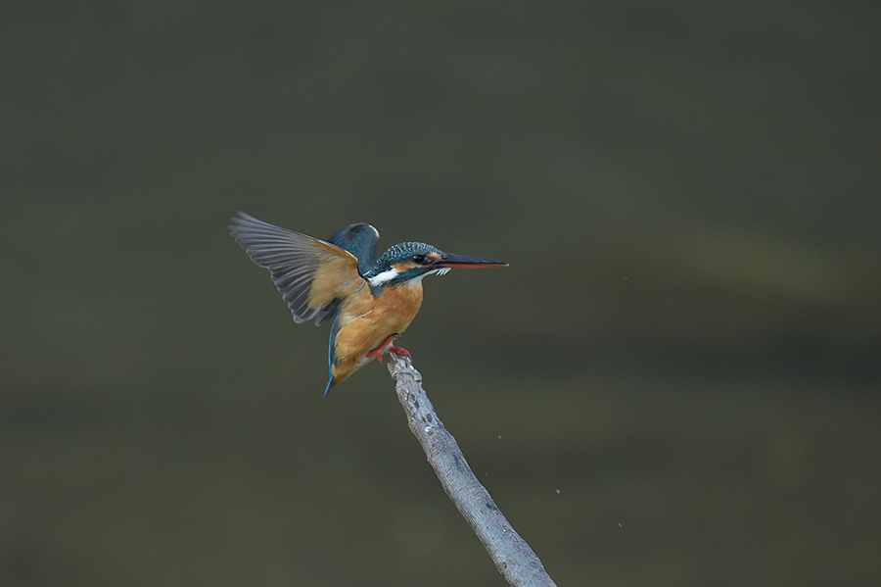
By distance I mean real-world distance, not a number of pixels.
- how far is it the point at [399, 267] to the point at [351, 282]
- 1.5 inches
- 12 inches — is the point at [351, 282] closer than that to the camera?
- no
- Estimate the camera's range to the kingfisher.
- 26.4 inches
